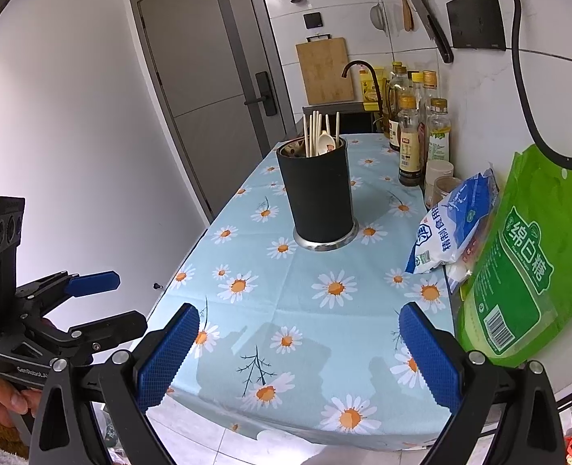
(1) Next: pixel <390, 114> or pixel <175, 59>, which is closer to the camera?
Solution: I'd say pixel <390, 114>.
(2) I need to know if pixel <334, 147> is closer than 20 inches to the camera. Yes or no?
Solution: Yes
(3) Of the two, pixel <120, 195> and pixel <345, 399>, which one is farther back?
Solution: Pixel <120, 195>, it's more distant.
(4) What's the camera's distance to pixel <213, 176> (inches)?
Solution: Pixel <213, 176> sits about 70.7 inches away.
